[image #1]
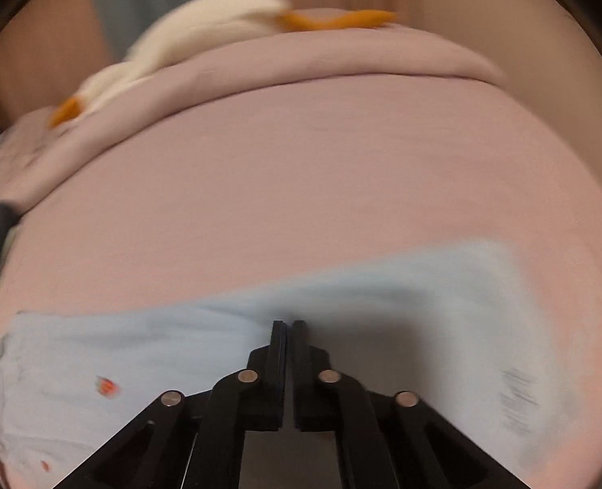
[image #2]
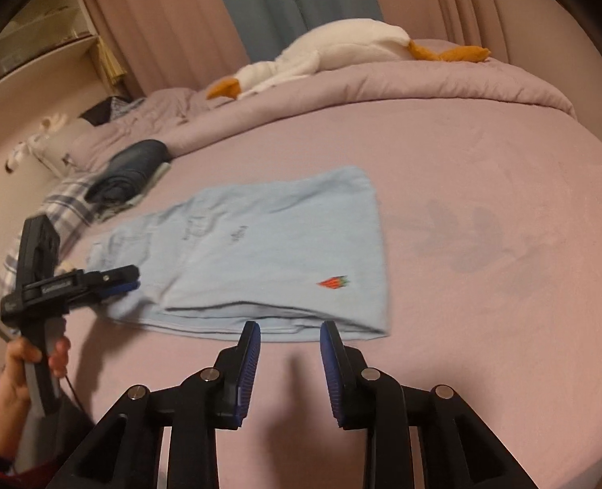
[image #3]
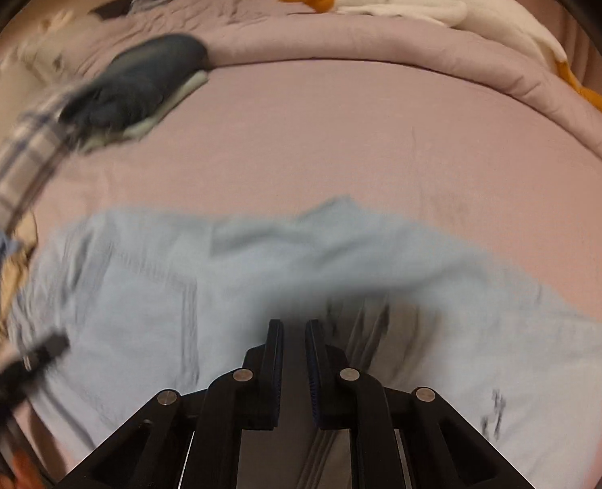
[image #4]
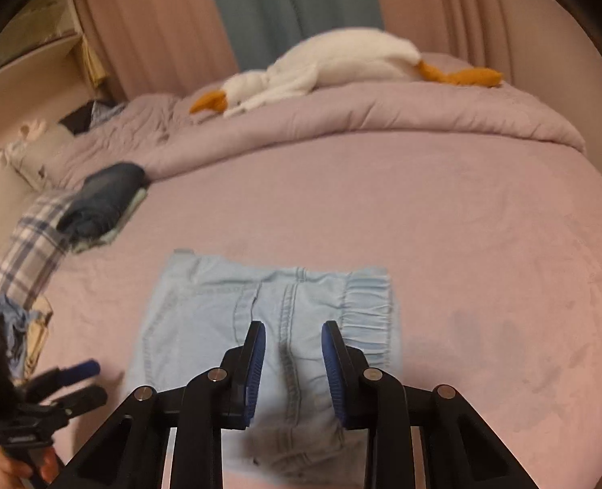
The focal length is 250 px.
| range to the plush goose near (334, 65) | 0.448 m |
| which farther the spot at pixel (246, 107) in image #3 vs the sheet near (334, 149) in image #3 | the spot at pixel (246, 107) in image #3 |
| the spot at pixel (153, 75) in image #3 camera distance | 0.203 m |
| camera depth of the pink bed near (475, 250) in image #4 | 0.199 m |
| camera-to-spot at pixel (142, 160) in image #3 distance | 0.213 m |
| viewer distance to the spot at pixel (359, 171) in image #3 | 0.173 m |
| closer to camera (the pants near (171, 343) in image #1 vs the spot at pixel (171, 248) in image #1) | the pants near (171, 343) in image #1 |
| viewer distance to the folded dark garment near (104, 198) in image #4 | 0.364 m |
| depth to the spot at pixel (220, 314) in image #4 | 0.188 m |
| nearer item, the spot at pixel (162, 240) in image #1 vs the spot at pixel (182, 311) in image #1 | the spot at pixel (182, 311) in image #1 |
